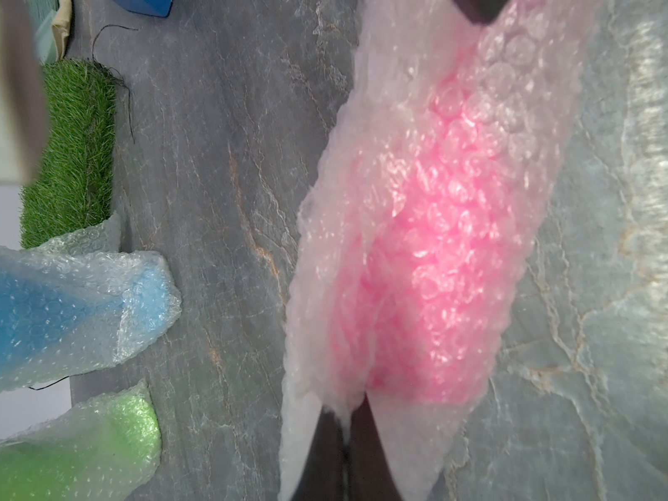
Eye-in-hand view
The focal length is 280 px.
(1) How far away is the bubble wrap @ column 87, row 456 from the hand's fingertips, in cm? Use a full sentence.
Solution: The Euclidean distance from the gripper fingertips to the bubble wrap @ column 87, row 456 is 31.4 centimetres.
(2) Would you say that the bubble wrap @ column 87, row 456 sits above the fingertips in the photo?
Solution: No.
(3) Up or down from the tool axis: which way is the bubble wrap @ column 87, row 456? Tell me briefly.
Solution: Move the gripper down.
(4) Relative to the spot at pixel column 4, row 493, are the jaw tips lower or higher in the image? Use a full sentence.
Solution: The jaw tips are higher in the image.
